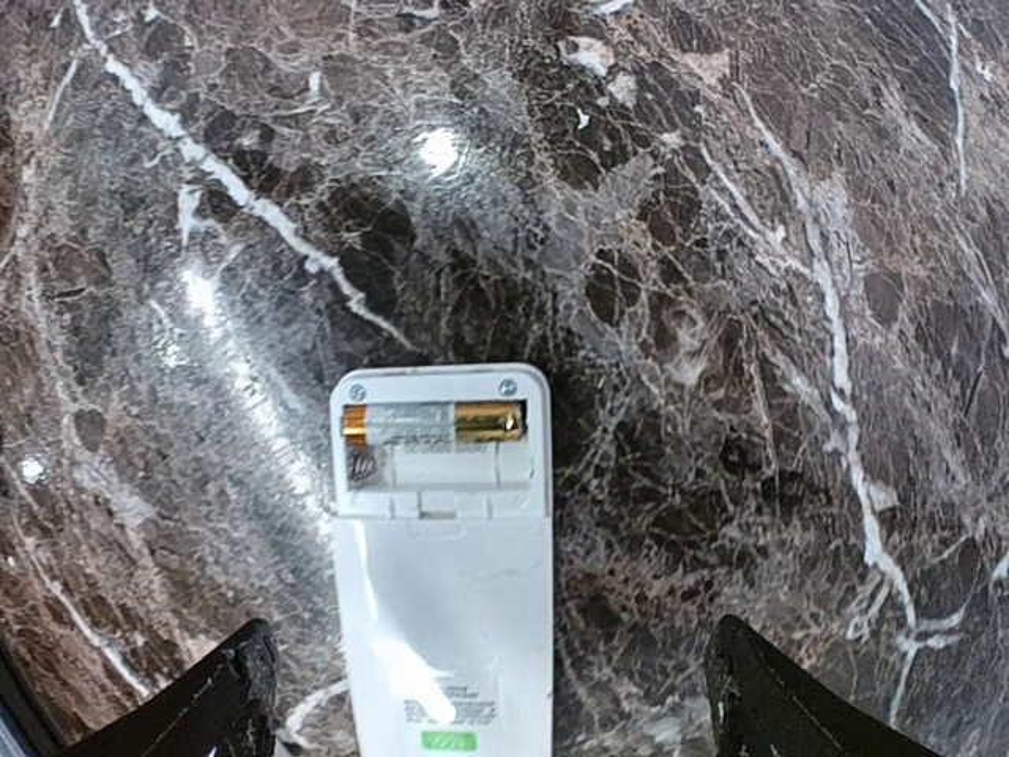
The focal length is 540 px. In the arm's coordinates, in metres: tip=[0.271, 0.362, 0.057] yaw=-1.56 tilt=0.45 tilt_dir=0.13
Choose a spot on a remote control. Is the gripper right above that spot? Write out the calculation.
Remote control: pixel (443, 633)
Spot straight below the gripper: (499, 597)
Gap right in the picture: about -0.013 m
Gap up in the picture: about -0.011 m
Picture right, in the arm's axes = (cos(yaw), sin(yaw)) = (cos(-1.56), sin(-1.56)) = (0.011, -1.000)
Picture up, in the arm's axes = (-sin(yaw), cos(yaw)) = (1.000, 0.011)
Move = gap right * picture right + gap up * picture up = -0.013 * (0.011, -1.000) + (-0.011) * (1.000, 0.011) = (-0.011, 0.013) m
Goal = tip + move = (0.271, 0.362) + (-0.011, 0.013) = (0.260, 0.375) m
Length of the move = sqrt((-0.011)^2 + 0.013^2) = 0.017 m
Lined up (within 0.02 m)? 0.017 < 0.02, so yes
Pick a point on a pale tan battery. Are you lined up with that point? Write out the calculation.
Pale tan battery: pixel (434, 420)
Spot straight below the gripper: (499, 597)
Gap right in the picture: about -0.015 m
Gap up in the picture: about 0.042 m
Picture right, in the arm's axes = (cos(yaw), sin(yaw)) = (cos(-1.56), sin(-1.56)) = (0.011, -1.000)
Picture up, in the arm's axes = (-sin(yaw), cos(yaw)) = (1.000, 0.011)
Move = gap right * picture right + gap up * picture up = -0.015 * (0.011, -1.000) + 0.042 * (1.000, 0.011) = (0.042, 0.015) m
Goal = tip + move = (0.271, 0.362) + (0.042, 0.015) = (0.313, 0.377) m
Length of the move = sqrt(0.042^2 + 0.015^2) = 0.045 m
Lined up (within 0.02 m)? 0.045 >= 0.02, so no
